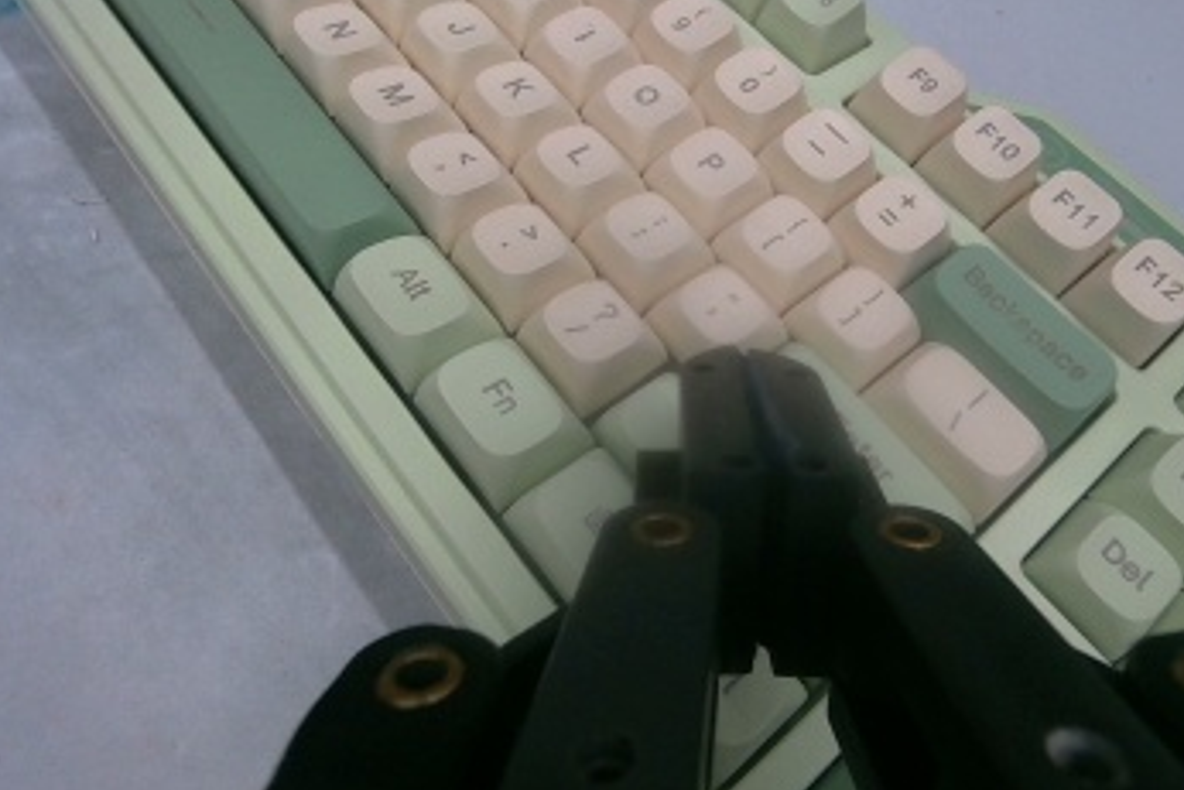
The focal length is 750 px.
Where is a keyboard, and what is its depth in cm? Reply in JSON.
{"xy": [518, 189], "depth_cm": 12.6}
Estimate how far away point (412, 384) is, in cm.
11.1
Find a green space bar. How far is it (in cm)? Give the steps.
Position in the image: (330, 206)
Endpoints: (212, 142), (294, 80)
Apparent size = √((294 - 212)² + (142 - 80)²) = 103 px
Actual size ≈ 1.7 cm
Distance from the camera = focal length · actual size / apparent size = 750 · 1.7 / 103 = 12.4 cm
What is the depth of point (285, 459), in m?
0.125
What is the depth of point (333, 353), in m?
0.113
